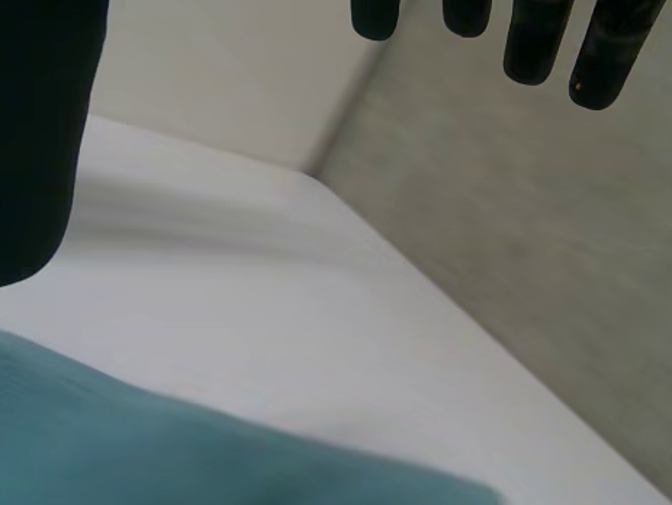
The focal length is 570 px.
The z-distance from the camera to the point at column 315, row 498 is 29.1 cm.
From the look of it, the point at column 542, row 501 is 41.6 cm from the camera.
The point at column 266, row 106 is at a depth of 76.9 cm.
Of the point at column 604, row 183 and the point at column 205, row 108, the one farther from the camera is the point at column 205, row 108.
Seen from the camera, the point at column 521, row 290 lies at a depth of 65.2 cm.
The point at column 653, row 141 appears at a camera distance of 56.9 cm.
